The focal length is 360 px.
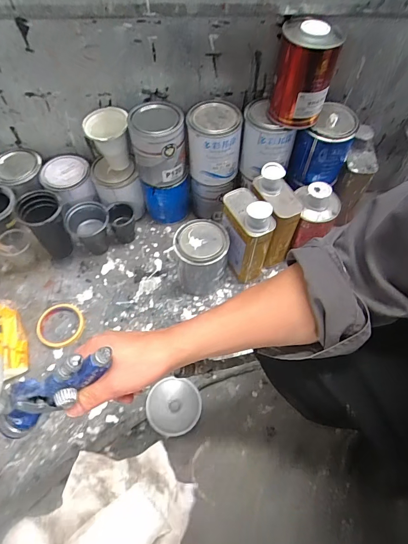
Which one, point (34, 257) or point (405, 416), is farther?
point (34, 257)

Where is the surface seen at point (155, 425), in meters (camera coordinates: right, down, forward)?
(-0.086, 0.273, 0.635)

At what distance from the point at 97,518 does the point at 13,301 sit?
550 millimetres

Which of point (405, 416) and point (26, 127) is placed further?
point (26, 127)

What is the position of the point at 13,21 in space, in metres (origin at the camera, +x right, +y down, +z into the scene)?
(-0.327, -0.430, 0.613)

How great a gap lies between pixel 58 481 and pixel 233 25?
820 mm

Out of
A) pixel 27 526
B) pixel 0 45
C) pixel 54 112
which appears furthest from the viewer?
pixel 54 112

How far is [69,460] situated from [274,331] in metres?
0.47

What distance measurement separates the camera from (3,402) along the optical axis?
1.085 feet

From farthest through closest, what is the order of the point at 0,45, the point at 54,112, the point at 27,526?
the point at 54,112, the point at 0,45, the point at 27,526

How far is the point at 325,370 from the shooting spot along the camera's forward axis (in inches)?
16.00

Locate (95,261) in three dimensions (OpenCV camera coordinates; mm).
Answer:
(-255, -24, 838)

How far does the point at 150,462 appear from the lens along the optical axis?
418mm

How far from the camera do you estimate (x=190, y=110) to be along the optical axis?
2.319 feet

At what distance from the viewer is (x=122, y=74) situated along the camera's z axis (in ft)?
2.25

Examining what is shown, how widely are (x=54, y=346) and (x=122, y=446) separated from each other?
241 mm

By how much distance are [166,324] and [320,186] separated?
420 millimetres

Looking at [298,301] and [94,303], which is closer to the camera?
[298,301]

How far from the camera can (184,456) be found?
0.62m

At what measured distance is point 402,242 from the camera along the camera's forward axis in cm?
32.3

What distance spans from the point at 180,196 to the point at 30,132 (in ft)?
1.20

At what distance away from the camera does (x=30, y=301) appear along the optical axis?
0.78 meters

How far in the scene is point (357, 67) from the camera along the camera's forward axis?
2.214ft
